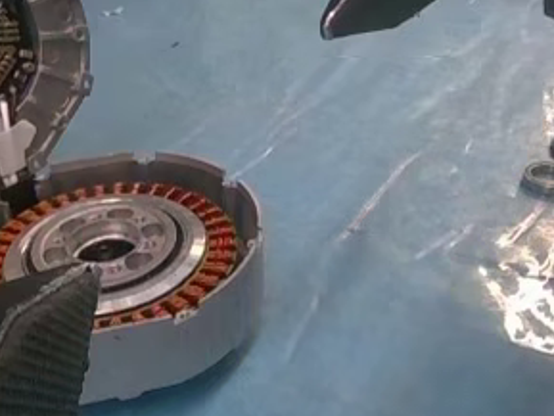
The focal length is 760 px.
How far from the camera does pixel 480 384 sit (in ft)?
0.694

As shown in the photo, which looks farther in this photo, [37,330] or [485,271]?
[485,271]

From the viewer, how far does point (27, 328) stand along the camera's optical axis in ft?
0.261

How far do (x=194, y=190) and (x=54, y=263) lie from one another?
0.182 feet

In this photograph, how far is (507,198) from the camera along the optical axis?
29.0 cm

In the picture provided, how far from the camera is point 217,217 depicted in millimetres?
237

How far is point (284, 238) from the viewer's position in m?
0.273

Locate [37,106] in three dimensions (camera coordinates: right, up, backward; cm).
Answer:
(-8.0, 3.4, -25.3)

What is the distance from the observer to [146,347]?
0.637 ft

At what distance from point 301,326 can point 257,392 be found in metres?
0.030

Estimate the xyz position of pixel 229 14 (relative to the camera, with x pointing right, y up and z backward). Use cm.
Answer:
(-3.0, 12.4, -48.7)

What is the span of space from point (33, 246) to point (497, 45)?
0.968 ft

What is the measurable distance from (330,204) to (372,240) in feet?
0.094

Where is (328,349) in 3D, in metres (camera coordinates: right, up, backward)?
(0.016, -0.043, -0.224)

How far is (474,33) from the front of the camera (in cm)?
43.7

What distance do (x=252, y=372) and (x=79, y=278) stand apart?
0.127 meters

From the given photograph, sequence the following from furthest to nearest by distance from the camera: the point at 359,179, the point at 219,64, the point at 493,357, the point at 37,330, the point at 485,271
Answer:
the point at 219,64
the point at 359,179
the point at 485,271
the point at 493,357
the point at 37,330

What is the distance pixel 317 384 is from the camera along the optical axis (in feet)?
0.699

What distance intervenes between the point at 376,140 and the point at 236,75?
0.103 m

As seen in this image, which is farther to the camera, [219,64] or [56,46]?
[219,64]

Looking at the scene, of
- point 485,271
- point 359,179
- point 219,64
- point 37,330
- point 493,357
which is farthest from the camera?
point 219,64

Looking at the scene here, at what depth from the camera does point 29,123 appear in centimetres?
24.8

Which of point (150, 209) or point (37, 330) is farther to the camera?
point (150, 209)
